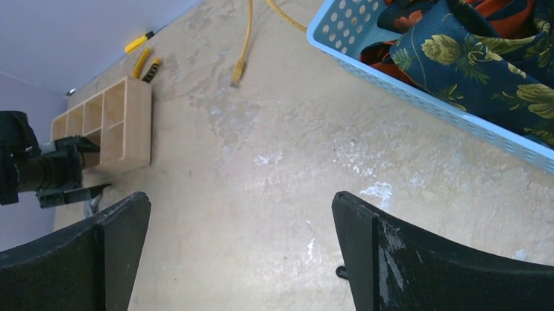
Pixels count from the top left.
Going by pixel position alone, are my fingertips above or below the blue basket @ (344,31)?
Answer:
below
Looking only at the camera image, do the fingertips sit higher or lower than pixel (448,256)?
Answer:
higher
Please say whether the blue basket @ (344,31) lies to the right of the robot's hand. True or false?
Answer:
true
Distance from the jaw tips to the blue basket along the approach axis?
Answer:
around 257 mm
